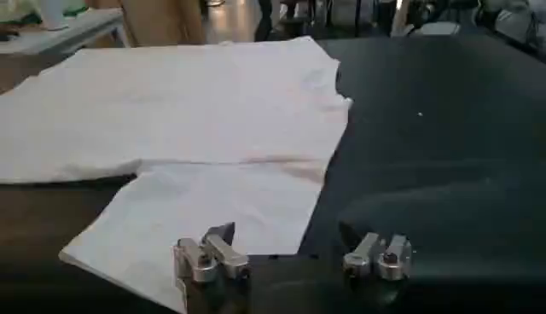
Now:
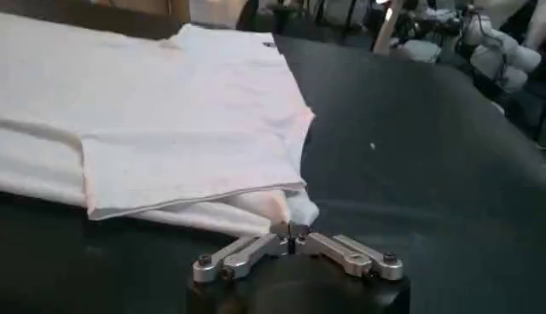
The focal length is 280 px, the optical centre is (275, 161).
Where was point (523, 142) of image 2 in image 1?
out of view
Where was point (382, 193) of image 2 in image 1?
[434, 152]
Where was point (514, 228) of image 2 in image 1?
out of view
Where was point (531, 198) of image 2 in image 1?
out of view
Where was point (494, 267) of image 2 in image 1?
out of view
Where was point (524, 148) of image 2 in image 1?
out of view
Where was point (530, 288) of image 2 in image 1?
out of view
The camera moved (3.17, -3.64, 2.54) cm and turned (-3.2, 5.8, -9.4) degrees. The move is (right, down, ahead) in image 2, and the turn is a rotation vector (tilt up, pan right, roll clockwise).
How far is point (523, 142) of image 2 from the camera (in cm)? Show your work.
Same point in image 1: out of view, so can't triangulate
Depth: about 44.1 cm
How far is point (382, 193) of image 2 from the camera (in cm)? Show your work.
Same point in image 1: (434, 152)
Lens distortion: small
With the camera's turn undone = (434, 152) rotated by (3.2, -5.8, 9.4) degrees = (399, 160)
Disparity in y = 160 - 193 = -33 px
Pixels from centre = 160 - 161 = -1 px
Depth = (focal length * move down - pixels from centre * move ahead) / disparity = (280 * (-3.64) - (-1) * 2.54) / (-33) = (-1019.2 - (-2.54)) / (-33) = -1016.66 / (-33) = 30.8 cm
